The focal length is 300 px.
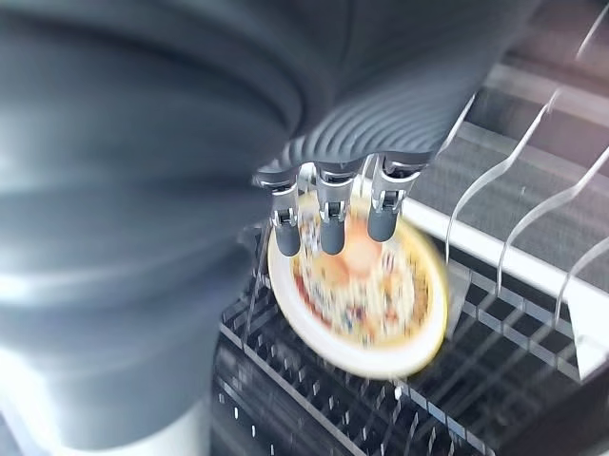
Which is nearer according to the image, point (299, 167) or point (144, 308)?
point (144, 308)

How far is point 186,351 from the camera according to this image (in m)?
0.081

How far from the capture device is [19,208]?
0.165 feet

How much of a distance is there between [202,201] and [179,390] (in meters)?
0.062

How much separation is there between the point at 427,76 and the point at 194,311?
8.3 centimetres

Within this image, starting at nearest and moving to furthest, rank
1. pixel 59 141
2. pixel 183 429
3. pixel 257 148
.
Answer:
pixel 59 141
pixel 257 148
pixel 183 429

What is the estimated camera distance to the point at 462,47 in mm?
72

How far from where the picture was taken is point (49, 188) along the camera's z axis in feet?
0.170

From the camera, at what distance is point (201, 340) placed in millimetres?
82

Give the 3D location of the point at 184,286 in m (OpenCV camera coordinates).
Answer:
(-0.024, 0.010, 0.068)

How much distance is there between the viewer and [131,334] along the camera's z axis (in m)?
0.069

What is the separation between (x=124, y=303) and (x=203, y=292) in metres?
0.016

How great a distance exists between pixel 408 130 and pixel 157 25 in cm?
7.8

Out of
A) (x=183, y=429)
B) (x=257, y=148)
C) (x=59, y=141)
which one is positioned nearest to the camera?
(x=59, y=141)

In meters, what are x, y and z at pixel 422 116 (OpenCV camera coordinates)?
(0.041, -0.039, 0.094)

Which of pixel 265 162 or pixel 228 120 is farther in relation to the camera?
pixel 265 162

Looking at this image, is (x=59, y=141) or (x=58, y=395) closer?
(x=59, y=141)

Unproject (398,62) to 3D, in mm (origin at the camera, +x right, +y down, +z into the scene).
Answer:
(25, -43, 72)

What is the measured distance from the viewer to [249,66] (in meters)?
0.057

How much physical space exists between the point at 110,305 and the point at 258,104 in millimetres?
51

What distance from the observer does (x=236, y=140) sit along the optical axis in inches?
2.53

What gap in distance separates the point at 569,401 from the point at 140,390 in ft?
1.046

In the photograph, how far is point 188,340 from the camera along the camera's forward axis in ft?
0.258
